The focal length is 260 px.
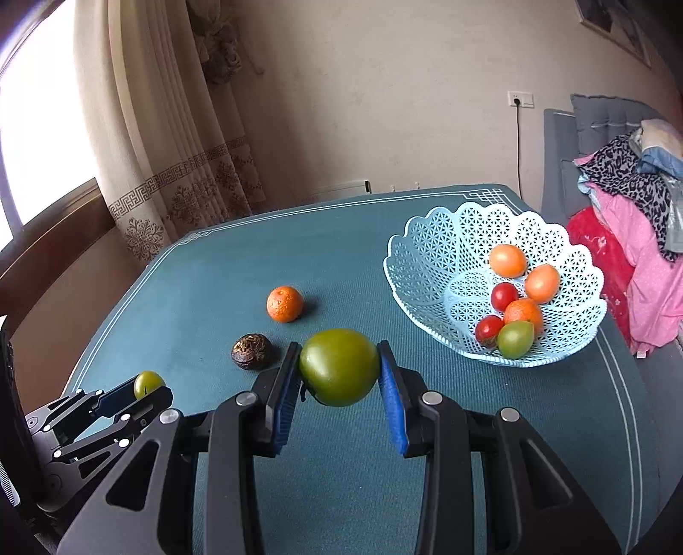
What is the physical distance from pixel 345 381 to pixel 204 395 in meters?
0.204

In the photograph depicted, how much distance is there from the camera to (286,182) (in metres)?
1.425

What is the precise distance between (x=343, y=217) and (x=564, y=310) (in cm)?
37.7

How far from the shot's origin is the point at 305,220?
486 mm

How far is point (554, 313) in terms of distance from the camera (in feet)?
0.620

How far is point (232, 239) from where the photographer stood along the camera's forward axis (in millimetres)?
495

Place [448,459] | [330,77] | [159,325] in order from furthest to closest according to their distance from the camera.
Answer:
[330,77]
[159,325]
[448,459]

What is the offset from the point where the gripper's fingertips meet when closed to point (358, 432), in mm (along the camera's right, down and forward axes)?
(14, 77, 46)

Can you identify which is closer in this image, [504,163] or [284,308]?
[284,308]

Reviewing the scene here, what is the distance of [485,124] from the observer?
1.071 metres

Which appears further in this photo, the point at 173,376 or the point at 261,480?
the point at 173,376

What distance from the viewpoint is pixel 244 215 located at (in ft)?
3.734

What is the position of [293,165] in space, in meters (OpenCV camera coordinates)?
(-0.250, -0.655, 1.353)

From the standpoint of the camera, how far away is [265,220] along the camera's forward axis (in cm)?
53.5

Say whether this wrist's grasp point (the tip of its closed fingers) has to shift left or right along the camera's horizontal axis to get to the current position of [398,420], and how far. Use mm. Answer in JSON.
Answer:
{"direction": "right", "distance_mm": 18}

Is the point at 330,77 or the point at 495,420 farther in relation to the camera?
the point at 330,77

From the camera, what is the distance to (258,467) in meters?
0.164

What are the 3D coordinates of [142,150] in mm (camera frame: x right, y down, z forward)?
(-604, -408, 565)

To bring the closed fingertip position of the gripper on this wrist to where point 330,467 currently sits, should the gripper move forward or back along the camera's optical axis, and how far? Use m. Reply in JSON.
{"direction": "forward", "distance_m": 0.028}

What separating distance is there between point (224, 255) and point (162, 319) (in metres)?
0.165

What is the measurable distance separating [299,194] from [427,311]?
54.53 inches

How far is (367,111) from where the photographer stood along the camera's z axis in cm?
113.3

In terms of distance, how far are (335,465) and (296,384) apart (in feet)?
0.354

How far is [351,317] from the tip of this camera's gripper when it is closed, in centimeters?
14.2

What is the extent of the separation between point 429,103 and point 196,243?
126.1 centimetres

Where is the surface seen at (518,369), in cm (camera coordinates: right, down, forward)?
(15.0, 7.3, 17.4)

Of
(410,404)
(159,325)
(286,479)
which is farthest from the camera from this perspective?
(159,325)
